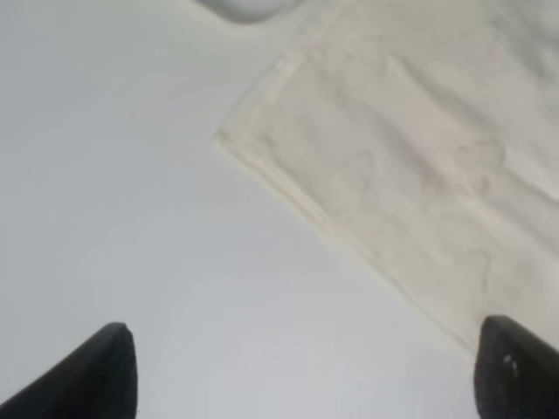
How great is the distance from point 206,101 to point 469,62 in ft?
0.539

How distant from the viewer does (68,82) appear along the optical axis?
1.246 ft

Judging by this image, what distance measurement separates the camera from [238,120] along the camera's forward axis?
345 millimetres

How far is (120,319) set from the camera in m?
0.397

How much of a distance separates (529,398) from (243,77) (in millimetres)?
282

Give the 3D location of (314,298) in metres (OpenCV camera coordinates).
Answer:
(0.020, 0.057, 0.351)

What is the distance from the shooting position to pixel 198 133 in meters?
0.357

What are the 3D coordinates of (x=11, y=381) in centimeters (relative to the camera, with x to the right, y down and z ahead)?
(-22.3, 13.9, 43.8)

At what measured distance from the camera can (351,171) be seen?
0.327 m

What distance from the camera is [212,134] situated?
1.162ft

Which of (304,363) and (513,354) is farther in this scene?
(304,363)

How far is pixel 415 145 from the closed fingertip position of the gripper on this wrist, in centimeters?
21.5

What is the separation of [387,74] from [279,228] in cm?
11.8

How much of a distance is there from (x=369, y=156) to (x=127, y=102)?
173mm

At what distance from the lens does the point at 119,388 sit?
4.36 inches

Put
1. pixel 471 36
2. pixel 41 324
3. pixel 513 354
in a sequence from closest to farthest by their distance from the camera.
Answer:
pixel 513 354
pixel 471 36
pixel 41 324

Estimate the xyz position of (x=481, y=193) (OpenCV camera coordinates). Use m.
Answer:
(0.113, -0.011, 0.305)

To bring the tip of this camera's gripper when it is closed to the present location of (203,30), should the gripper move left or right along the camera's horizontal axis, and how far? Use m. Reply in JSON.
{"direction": "left", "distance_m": 0.056}

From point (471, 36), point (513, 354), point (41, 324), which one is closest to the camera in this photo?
point (513, 354)

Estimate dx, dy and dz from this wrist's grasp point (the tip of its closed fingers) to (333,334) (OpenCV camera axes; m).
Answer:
(0.029, 0.051, 0.228)

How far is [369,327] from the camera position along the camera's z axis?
0.343 m

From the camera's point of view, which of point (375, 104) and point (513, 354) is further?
point (375, 104)

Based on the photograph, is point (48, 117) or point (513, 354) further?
point (48, 117)

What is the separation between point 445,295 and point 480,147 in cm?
9.0

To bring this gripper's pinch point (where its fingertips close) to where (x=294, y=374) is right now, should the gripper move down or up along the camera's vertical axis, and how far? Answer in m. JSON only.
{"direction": "down", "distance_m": 0.081}

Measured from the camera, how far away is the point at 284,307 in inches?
14.12

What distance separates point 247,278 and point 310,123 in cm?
11.4
